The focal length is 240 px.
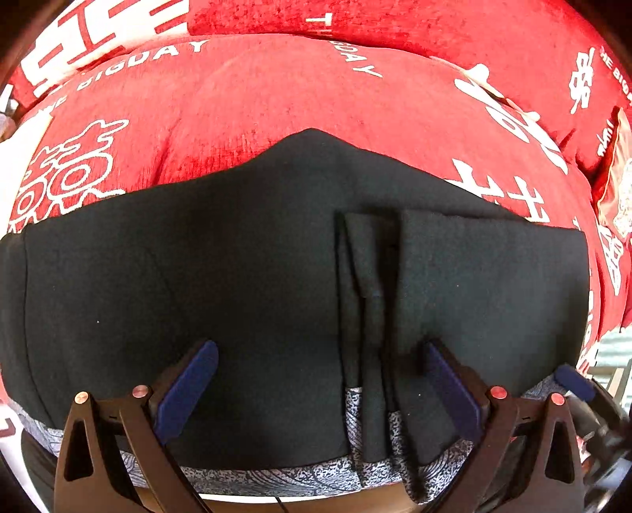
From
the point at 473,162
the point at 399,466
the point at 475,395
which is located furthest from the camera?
the point at 473,162

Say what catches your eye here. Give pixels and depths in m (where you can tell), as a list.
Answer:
- red packet (616,189)
- red cover (276,98): 0.167 m
- grey patterned band (276,476)
- black pants (197,257): 0.105 m

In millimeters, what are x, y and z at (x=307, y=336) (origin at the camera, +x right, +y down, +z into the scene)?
(-4, 31, 106)

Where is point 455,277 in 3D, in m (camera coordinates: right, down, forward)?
(0.072, 0.005, 0.112)

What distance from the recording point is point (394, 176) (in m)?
0.120

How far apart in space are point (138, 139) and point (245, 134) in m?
0.108

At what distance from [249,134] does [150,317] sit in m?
0.137

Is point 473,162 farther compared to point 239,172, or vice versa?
point 473,162

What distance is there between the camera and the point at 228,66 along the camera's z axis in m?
0.190

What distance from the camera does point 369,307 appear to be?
10.7cm

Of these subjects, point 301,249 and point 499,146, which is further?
point 499,146

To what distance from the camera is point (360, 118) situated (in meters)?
0.166

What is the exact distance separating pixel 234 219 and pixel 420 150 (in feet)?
0.499

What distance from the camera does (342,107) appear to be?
0.552 feet

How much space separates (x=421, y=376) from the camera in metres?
0.101

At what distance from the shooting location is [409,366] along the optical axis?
10.2 cm

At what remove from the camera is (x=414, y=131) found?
0.566 ft

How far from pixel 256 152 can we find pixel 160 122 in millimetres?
122
